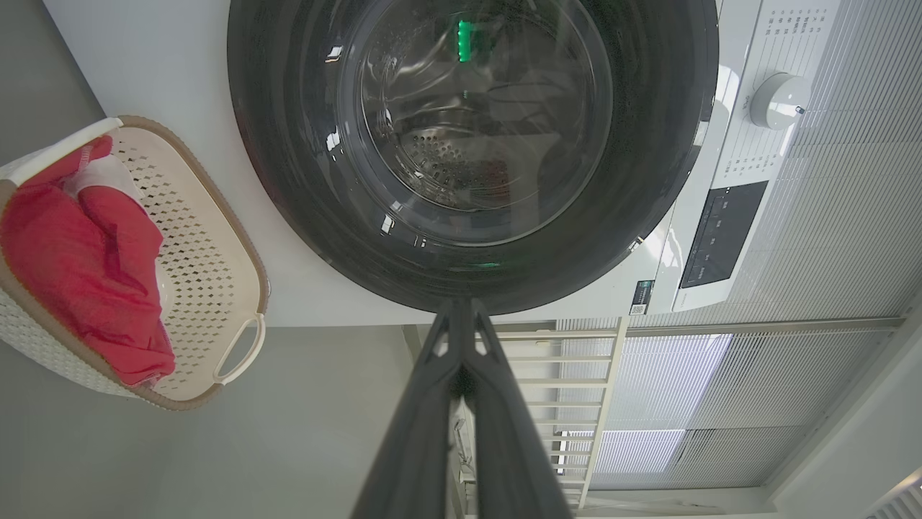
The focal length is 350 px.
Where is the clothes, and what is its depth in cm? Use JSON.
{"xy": [80, 267], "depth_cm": 33.1}
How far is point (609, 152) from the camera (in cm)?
39.6
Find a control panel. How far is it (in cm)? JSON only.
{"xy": [716, 233], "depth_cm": 43.2}
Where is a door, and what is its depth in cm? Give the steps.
Pixel: (288, 181)
Opposite edges: (250, 157), (692, 157)
Apparent size = 692 - 250 = 442 px
Physical size: about 47.6 cm
Depth = focal length * physical size / apparent size = 350 * 47.6 / 442 = 37.7 cm
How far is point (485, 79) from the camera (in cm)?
40.4
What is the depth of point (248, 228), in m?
0.49
